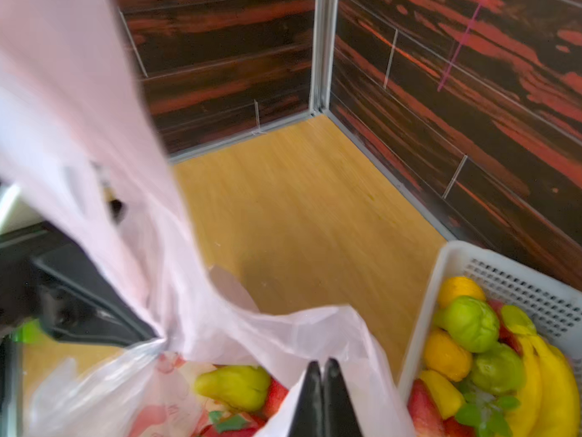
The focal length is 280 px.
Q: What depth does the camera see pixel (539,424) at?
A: 31.7 cm
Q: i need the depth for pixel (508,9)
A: 33.0 cm
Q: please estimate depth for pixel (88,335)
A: 19.3 cm
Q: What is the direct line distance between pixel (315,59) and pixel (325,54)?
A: 3.0 cm
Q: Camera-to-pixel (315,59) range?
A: 74.1 cm
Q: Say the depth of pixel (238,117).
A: 77.1 cm
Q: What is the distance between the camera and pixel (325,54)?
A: 72.4 cm
